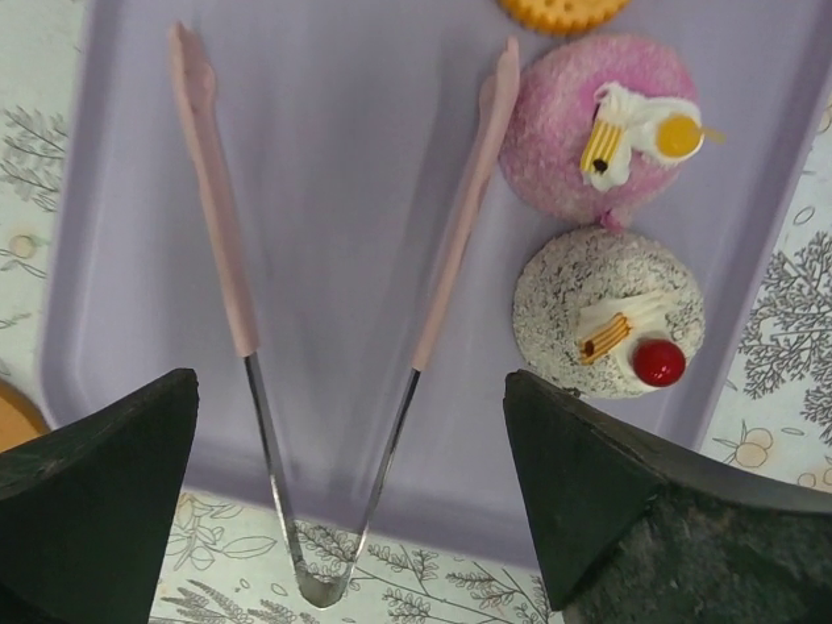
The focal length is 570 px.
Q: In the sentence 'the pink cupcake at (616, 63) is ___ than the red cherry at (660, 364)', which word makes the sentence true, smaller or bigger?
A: Bigger.
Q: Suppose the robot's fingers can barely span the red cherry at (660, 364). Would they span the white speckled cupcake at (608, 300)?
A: No.
